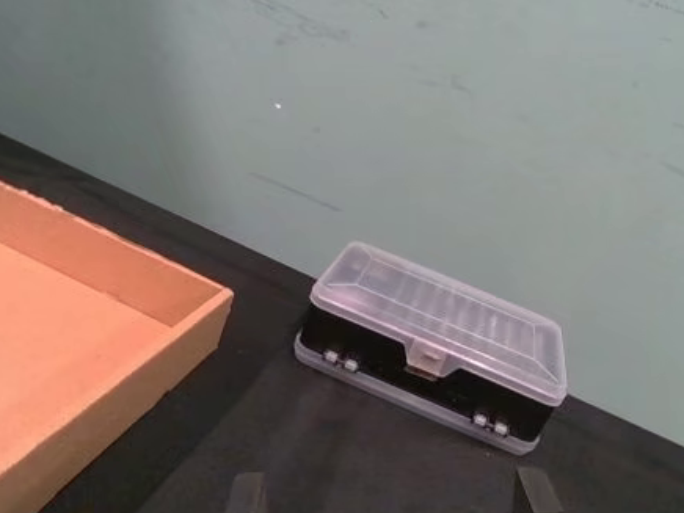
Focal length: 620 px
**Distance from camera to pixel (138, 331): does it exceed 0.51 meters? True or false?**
false

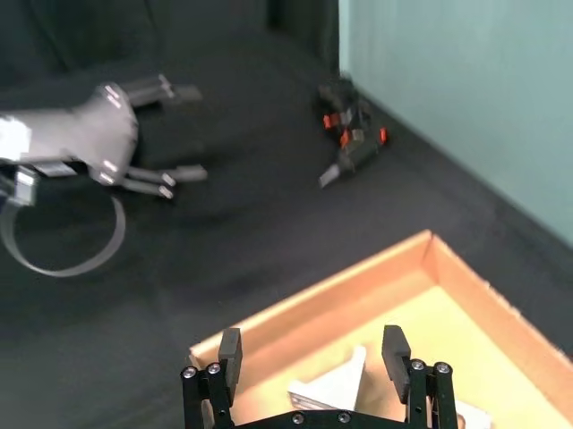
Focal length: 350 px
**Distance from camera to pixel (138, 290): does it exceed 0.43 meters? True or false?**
false

